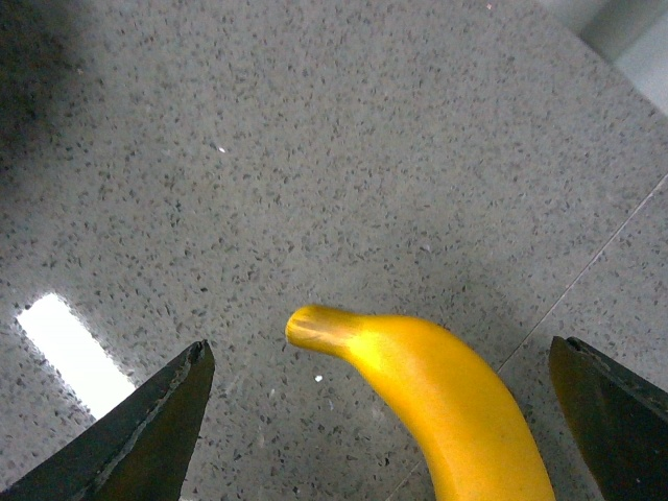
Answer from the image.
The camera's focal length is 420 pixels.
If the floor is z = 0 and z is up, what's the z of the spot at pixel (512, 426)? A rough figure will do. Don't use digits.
thirty-five millimetres

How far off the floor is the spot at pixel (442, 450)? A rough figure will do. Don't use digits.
thirty-three millimetres

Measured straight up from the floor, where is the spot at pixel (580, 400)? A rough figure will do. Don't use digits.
eighty-four millimetres

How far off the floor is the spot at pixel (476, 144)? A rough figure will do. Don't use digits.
zero millimetres

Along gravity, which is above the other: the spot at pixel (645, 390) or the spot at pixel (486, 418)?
the spot at pixel (645, 390)

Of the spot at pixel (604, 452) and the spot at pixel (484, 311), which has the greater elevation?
the spot at pixel (604, 452)

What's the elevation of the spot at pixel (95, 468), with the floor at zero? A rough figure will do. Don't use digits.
one hundred two millimetres

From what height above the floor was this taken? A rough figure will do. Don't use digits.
one hundred seventy-four millimetres

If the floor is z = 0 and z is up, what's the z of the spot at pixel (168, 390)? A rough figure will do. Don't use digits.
eighty-six millimetres

